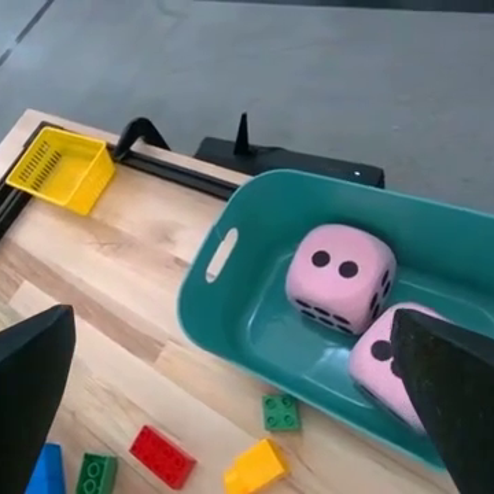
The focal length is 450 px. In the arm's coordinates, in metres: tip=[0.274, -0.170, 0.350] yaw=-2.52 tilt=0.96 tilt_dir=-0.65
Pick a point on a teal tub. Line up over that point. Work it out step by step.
Teal tub: at (487, 269)
Spot straight below the gripper: (364, 464)
Error right in the image ≈ 0.133 m
Error up in the image ≈ 0.141 m
Image right, in the arm's axes = (cos(yaw), sin(yaw)) = (cos(-2.52), sin(-2.52)) = (-0.813, -0.582)
Image up, in the arm's axes = (-sin(yaw), cos(yaw)) = (0.582, -0.813)
Move = error right × image right + error up × image up = 0.133 × (-0.813, -0.582) + 0.141 × (0.582, -0.813) = (-0.026, -0.192) m
Goal = tip + move = (0.274, -0.170) + (-0.026, -0.192) = (0.248, -0.362) m
Distance to move = √((-0.026)² + (-0.192)²) = 0.194 m
Lined up before the move (within 0.02 m)? 0.194 ≥ 0.02, so no
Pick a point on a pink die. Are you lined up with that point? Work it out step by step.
Pink die: at (340, 272)
Spot straight below the gripper: (364, 464)
Error right in the image ≈ 0.015 m, ignoring height (the point only appears left of the landing spot because of the viewpoint)
Error up in the image ≈ 0.149 m
Image right, in the arm's axes = (cos(yaw), sin(yaw)) = (cos(-2.52), sin(-2.52)) = (-0.813, -0.582)
Image up, in the arm's axes = (-sin(yaw), cos(yaw)) = (0.582, -0.813)
Move = error right × image right + error up × image up = 0.015 × (-0.813, -0.582) + 0.149 × (0.582, -0.813) = (0.075, -0.130) m
Goal = tip + move = (0.274, -0.170) + (0.075, -0.130) = (0.349, -0.300) m
Distance to move = √(0.075² + (-0.130)²) = 0.150 m
Lined up (within 0.02 m)? 0.150 ≥ 0.02, so no
